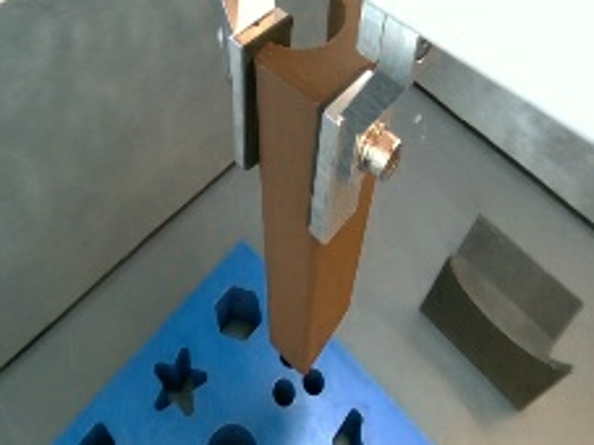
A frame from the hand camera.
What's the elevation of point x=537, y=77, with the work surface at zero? Approx. 343 mm
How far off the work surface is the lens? Approx. 382 mm
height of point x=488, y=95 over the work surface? Approx. 34 mm
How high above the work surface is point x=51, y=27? Approx. 177 mm
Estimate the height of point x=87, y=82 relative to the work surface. Approx. 135 mm
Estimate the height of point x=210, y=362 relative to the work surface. Approx. 50 mm
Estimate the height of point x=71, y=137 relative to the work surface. Approx. 110 mm
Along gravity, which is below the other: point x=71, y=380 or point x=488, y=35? Point x=71, y=380
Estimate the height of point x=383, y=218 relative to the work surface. Approx. 0 mm
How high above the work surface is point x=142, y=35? Approx. 142 mm
